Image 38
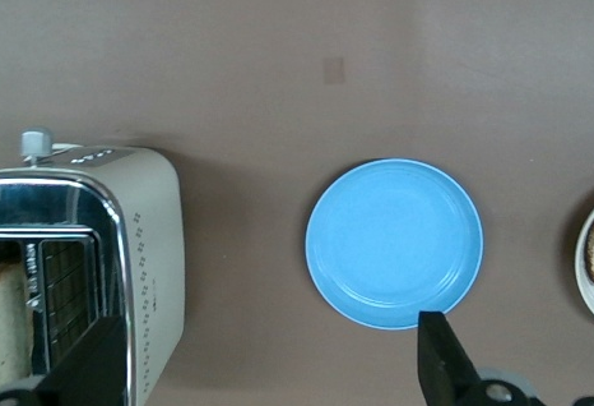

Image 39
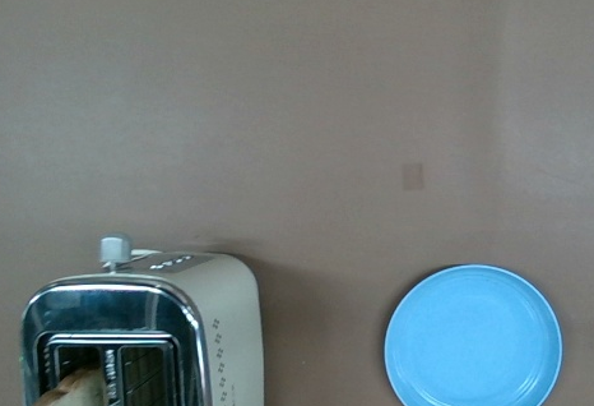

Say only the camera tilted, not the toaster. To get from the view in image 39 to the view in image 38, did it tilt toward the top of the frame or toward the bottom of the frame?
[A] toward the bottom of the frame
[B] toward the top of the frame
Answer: [A] toward the bottom of the frame
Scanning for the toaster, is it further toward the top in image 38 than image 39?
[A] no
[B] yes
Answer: [B] yes
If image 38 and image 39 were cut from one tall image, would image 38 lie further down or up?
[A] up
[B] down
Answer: [B] down
